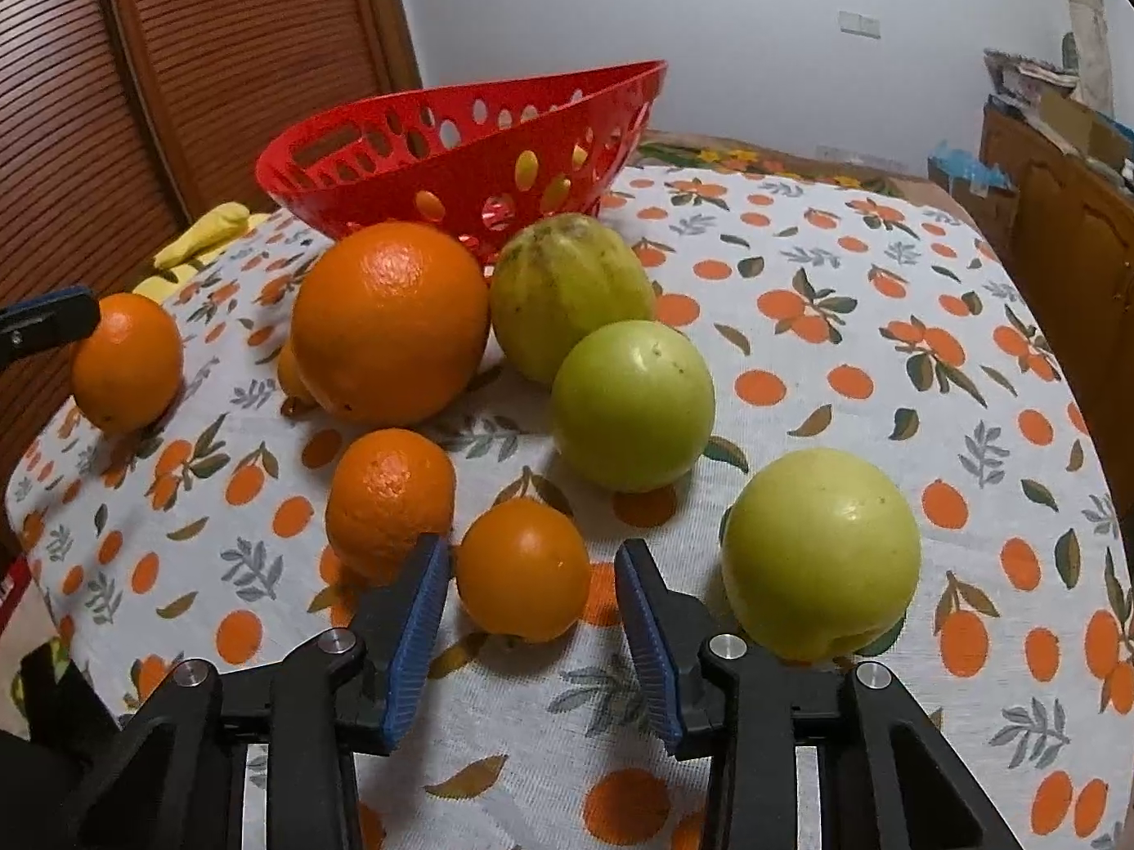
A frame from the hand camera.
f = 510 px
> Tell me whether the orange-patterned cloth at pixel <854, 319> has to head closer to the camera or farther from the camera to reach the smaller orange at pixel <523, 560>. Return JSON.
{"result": "closer"}
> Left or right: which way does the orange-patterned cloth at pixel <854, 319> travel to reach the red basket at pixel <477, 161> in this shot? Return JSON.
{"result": "left"}
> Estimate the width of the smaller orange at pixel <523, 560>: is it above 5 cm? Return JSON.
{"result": false}
